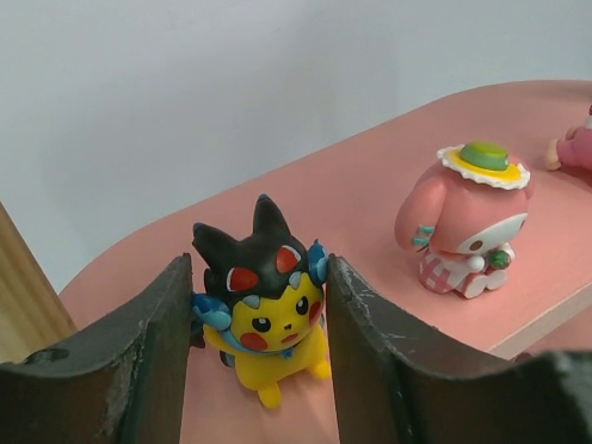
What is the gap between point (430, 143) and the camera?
303 mm

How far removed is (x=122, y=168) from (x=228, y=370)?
386 millimetres

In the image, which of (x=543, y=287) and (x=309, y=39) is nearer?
(x=543, y=287)

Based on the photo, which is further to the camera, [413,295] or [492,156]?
[413,295]

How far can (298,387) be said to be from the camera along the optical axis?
0.559 ft

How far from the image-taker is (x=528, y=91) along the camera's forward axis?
1.123 feet

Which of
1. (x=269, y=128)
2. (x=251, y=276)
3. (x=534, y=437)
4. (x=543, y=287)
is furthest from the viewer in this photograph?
(x=269, y=128)

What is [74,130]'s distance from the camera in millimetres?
466

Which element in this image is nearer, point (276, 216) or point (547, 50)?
point (276, 216)

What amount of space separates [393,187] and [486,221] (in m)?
0.103

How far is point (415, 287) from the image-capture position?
20.3 cm

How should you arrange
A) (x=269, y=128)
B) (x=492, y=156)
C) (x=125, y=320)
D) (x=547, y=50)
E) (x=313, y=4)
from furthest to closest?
(x=547, y=50)
(x=269, y=128)
(x=313, y=4)
(x=492, y=156)
(x=125, y=320)

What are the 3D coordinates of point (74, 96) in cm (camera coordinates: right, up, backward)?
(-22.2, 12.6, -45.0)

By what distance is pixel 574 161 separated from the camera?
0.801 ft

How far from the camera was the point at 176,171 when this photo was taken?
1.765ft

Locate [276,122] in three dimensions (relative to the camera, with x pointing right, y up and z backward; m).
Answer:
(-0.024, 0.121, -0.563)

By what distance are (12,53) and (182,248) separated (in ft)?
0.997

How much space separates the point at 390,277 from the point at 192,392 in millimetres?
97

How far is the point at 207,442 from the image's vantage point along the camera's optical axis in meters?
0.159

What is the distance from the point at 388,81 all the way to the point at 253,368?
52.2 centimetres

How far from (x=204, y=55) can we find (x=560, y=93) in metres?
0.332

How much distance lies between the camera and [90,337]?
8.4 centimetres

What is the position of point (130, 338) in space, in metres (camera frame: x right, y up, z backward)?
(-0.030, -0.021, -0.083)
